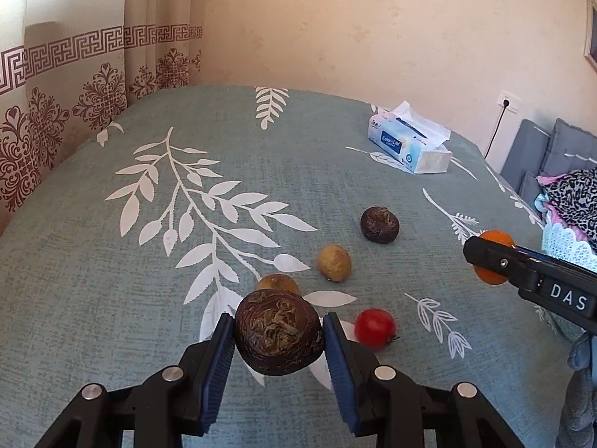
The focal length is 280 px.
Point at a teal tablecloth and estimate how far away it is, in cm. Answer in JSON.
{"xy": [100, 267], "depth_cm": 18.9}
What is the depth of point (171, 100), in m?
0.44
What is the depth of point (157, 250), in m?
0.21
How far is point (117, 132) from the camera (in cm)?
34.4
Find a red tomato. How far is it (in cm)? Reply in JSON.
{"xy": [375, 327], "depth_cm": 17.1}
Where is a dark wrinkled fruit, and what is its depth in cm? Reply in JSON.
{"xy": [279, 333], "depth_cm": 10.7}
